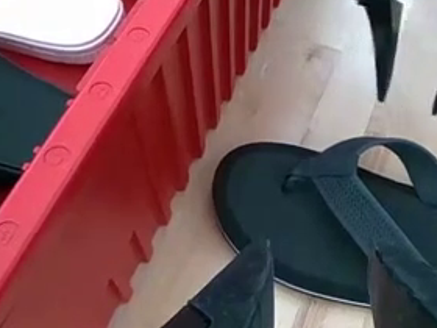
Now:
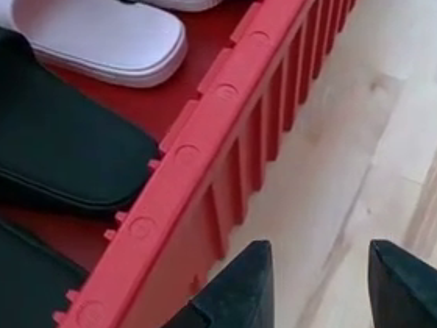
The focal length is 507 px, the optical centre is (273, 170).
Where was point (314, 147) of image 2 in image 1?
[253, 115]
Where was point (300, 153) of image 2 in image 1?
[240, 124]
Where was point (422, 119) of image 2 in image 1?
[357, 86]
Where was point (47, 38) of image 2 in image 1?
out of view
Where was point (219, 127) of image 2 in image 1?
[130, 66]
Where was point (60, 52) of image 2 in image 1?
out of view
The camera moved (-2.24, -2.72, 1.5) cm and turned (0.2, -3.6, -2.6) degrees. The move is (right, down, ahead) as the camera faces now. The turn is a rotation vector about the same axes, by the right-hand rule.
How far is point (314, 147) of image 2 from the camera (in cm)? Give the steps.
Match in image 1: (253, 115)
Lens distortion: small
With the camera's turn undone = (253, 115) rotated by (-0.2, 3.6, 2.6) degrees = (287, 117)
Disparity in y = 117 - 147 = -30 px
Pixels from centre = 117 - 170 = -53 px
Depth = (focal length * move down - pixels from centre * move ahead) / disparity = (507 * (-2.72) - (-53) * 1.5) / (-30) = (-1379.04 - (-79.5)) / (-30) = -1299.54 / (-30) = 43.3 cm
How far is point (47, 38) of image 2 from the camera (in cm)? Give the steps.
Match in image 1: out of view, so can't triangulate
Estimated depth: about 42.2 cm
